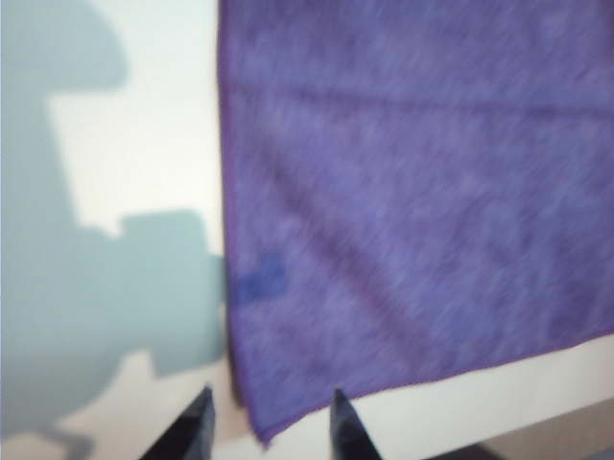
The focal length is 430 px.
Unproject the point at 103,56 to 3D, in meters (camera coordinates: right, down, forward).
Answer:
(-0.069, -0.057, 0.142)

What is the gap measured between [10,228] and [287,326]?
0.106 metres

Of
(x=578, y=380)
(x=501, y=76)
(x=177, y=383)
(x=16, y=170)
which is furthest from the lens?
(x=578, y=380)

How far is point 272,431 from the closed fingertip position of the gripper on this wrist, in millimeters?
108

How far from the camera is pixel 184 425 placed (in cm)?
8.2

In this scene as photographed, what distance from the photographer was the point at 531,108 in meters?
0.233

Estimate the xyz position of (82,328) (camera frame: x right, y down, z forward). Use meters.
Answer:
(-0.080, 0.033, 0.151)

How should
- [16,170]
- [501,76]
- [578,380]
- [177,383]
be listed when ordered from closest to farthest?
[16,170] < [177,383] < [501,76] < [578,380]

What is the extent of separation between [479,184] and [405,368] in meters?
0.101

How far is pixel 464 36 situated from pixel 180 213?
15.3 cm

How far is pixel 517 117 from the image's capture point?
9.01 inches

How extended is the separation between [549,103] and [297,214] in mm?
160

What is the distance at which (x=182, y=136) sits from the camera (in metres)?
0.156

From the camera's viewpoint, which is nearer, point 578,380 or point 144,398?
point 144,398

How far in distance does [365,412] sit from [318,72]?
159 mm

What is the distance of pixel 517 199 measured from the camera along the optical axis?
23.8 centimetres

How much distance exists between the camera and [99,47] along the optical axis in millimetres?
141

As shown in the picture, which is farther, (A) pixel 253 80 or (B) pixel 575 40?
(B) pixel 575 40

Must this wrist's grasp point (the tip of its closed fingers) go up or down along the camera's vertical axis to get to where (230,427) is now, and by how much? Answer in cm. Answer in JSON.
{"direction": "down", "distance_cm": 4.4}

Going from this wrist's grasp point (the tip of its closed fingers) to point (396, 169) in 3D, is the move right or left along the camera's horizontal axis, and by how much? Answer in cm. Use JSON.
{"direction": "right", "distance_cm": 4.6}

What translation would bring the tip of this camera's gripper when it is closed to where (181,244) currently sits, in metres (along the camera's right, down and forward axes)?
(-0.040, -0.033, 0.067)

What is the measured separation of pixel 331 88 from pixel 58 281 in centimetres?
12.0

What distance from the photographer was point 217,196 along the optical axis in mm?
165

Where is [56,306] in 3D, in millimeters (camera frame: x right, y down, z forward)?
(-87, 25, 146)

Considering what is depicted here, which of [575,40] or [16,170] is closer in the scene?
[16,170]

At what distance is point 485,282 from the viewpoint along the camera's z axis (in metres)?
0.236

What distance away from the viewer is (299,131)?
0.170 metres
